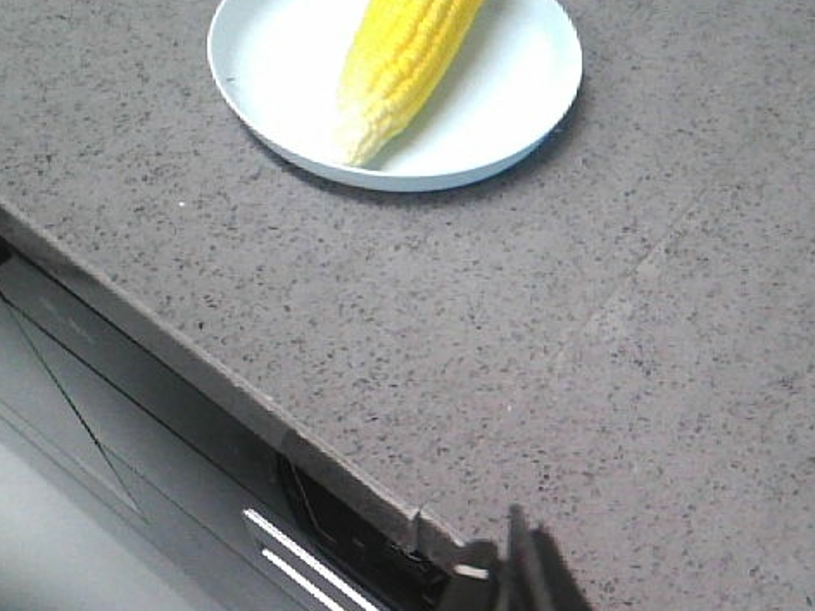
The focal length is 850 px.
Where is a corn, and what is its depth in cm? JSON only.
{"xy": [416, 23], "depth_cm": 39.3}
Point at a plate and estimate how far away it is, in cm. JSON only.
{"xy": [282, 28], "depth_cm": 44.6}
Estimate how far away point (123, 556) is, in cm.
111.2
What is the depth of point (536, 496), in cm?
32.5
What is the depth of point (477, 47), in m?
0.45
